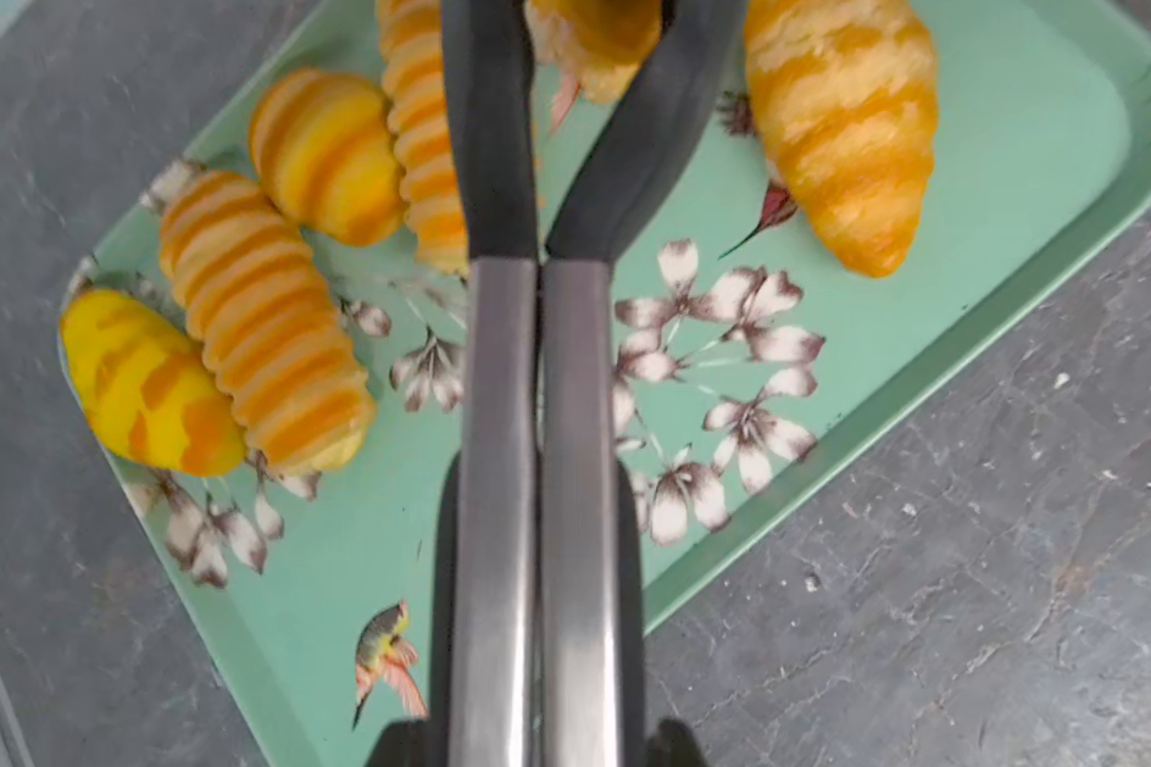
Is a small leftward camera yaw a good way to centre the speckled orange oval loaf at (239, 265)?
Yes.
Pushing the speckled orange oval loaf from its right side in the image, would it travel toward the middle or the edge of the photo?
The edge.
